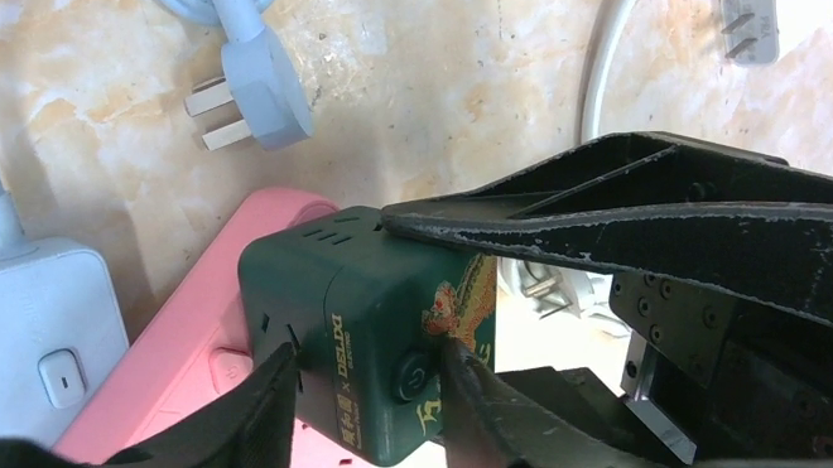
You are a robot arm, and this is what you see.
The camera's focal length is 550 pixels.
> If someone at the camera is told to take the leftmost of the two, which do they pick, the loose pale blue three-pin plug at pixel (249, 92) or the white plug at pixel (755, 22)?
the loose pale blue three-pin plug
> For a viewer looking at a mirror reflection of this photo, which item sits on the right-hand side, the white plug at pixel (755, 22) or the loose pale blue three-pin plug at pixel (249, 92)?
the loose pale blue three-pin plug
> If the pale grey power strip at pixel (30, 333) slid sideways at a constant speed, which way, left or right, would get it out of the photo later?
right
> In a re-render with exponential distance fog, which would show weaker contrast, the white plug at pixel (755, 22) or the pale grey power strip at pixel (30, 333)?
the white plug
